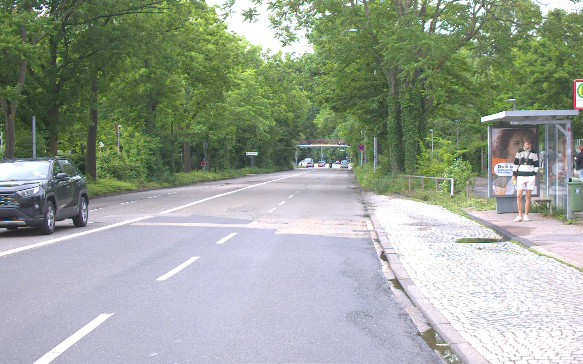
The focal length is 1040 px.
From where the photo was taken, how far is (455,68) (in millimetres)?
50357

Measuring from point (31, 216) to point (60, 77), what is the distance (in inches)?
1064

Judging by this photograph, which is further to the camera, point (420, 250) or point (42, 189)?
point (42, 189)

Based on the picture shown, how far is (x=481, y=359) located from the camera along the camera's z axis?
8477 mm

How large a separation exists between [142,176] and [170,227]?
37260 millimetres

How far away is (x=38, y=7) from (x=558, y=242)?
91.3 ft

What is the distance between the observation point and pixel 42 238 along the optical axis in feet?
67.1

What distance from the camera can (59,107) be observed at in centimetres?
4664

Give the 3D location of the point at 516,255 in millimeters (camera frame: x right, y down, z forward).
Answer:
(3812, 1287, 17439)

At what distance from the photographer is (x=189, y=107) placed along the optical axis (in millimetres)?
75283

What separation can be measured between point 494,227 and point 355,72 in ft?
86.3

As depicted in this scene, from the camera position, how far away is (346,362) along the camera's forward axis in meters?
8.06

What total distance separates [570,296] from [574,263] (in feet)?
10.8

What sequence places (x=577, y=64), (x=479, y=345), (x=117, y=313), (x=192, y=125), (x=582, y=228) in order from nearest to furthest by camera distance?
(x=479, y=345), (x=117, y=313), (x=582, y=228), (x=577, y=64), (x=192, y=125)

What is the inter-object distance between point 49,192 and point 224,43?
47.4m

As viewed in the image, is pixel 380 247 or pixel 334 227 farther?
pixel 334 227

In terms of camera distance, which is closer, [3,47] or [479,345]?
[479,345]

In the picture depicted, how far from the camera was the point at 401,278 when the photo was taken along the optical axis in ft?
48.1

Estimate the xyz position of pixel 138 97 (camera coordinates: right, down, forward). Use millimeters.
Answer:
(-9761, -5180, 67328)

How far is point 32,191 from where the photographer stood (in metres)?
21.0

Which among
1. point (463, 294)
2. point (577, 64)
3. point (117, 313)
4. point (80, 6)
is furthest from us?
point (577, 64)

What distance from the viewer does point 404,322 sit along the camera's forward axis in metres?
10.4

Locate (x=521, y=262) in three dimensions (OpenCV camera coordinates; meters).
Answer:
(3.52, 1.27, 15.81)
